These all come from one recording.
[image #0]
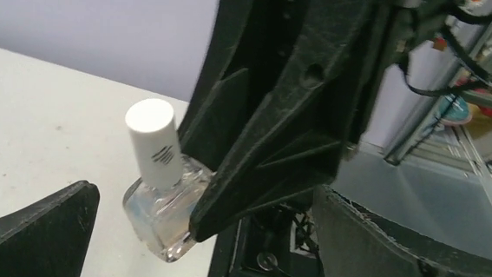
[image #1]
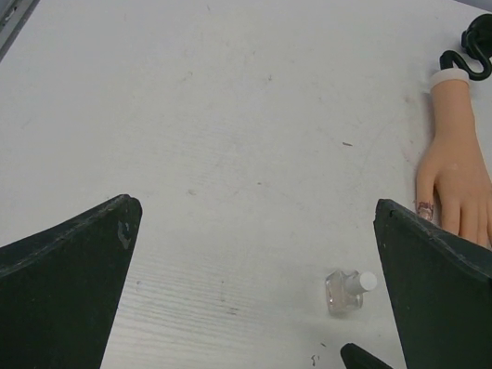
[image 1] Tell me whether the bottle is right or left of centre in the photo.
right

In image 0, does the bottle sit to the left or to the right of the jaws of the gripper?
left

